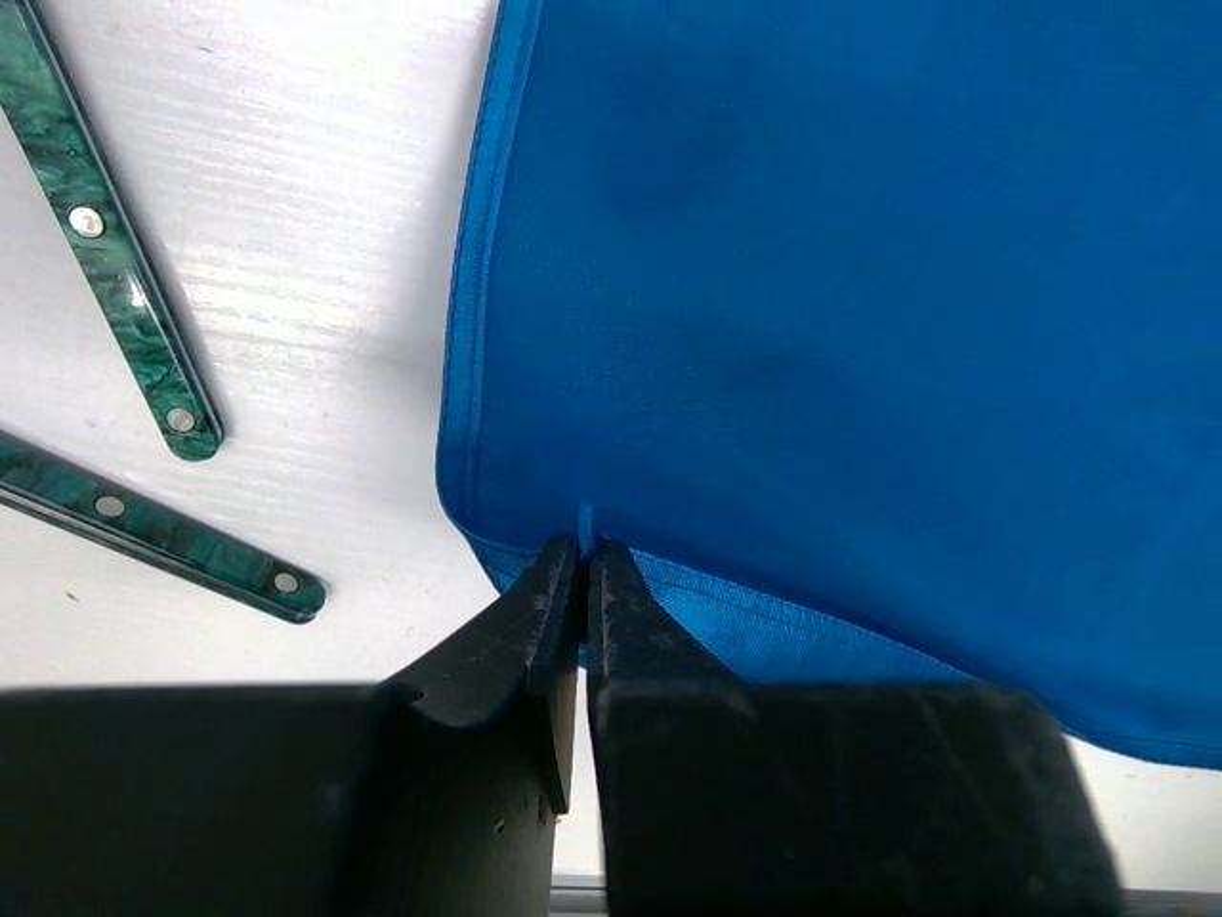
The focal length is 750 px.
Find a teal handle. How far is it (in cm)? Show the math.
Pixel: (48, 488)
Opposite edges: (145, 561), (167, 508)
Span in pixels = √((167 - 145)² + (561 - 508)²) = 57 px
Real span ≈ 1.4 cm
Distance = focal length · real span / span in pixels = 750 · 1.4 / 57 = 18.4 cm
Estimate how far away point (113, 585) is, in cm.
20.3
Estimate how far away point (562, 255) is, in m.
0.176
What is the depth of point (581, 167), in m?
0.167
